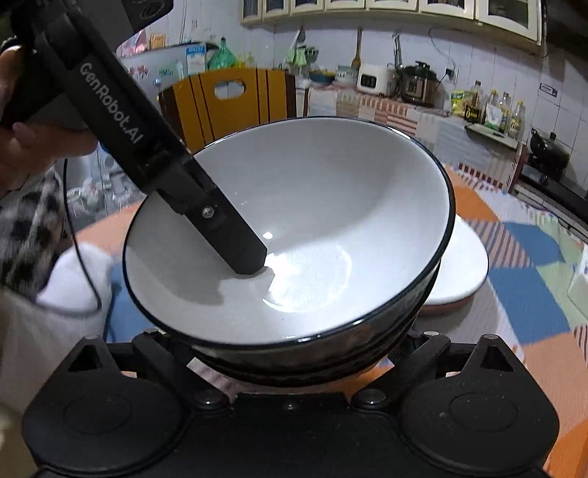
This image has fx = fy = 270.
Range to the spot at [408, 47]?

4.2 feet

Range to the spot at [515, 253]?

1.0 feet

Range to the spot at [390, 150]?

0.4 feet

